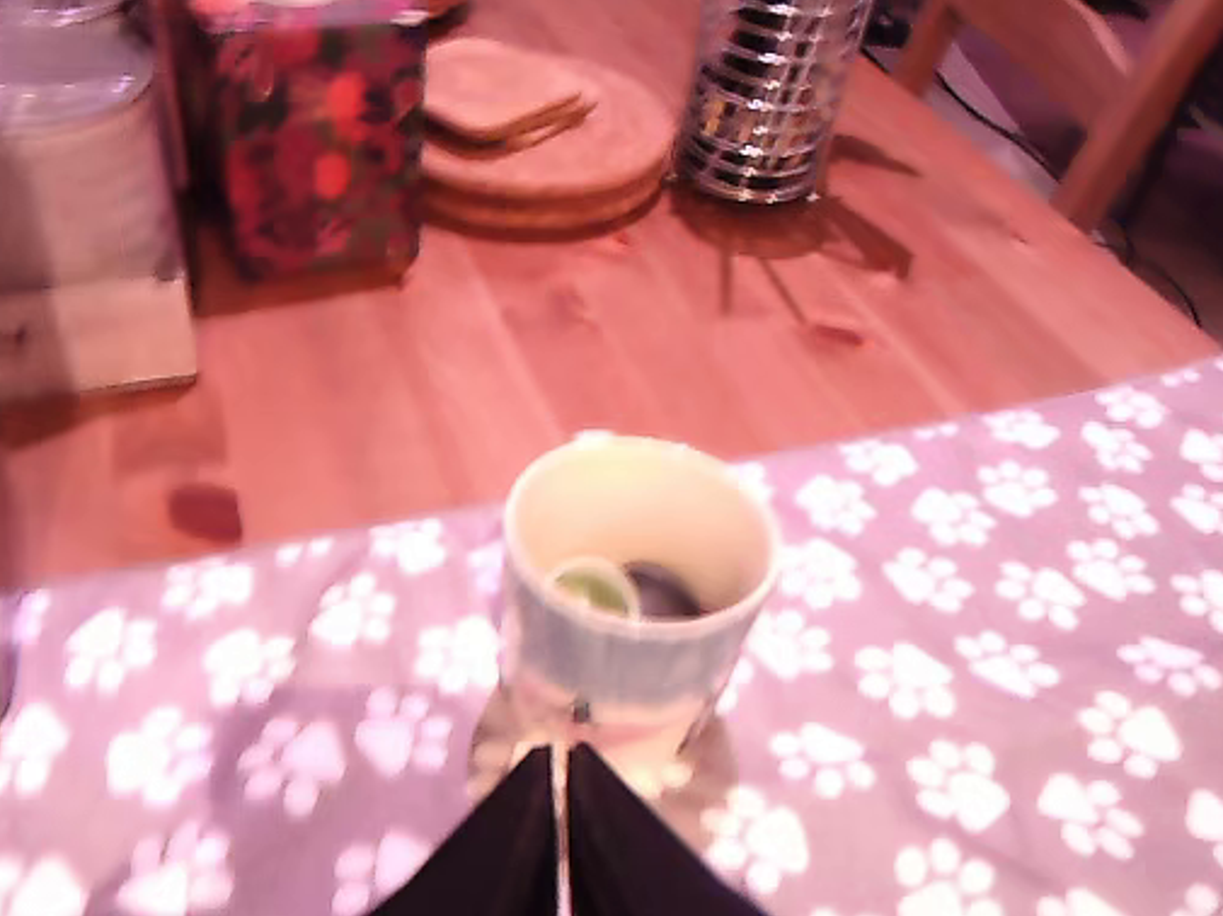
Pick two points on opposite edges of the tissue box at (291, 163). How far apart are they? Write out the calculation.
Physical span ≈ 12.1 cm
Edge pixels: (291, 8), (291, 272)
Span in the image = 272 - 8 = 264 px
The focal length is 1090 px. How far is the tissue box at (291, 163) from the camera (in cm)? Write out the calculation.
Depth = focal length × physical span / span in the image = 1090 × 12.1 / 264 = 50.0 cm
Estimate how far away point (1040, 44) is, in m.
0.883
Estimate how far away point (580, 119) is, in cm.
63.2
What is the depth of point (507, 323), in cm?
53.9
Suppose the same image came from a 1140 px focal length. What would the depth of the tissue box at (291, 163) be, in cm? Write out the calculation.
Depth = focal length × physical span / span in the image = 1140 × 12.1 / 264 = 52.2 cm
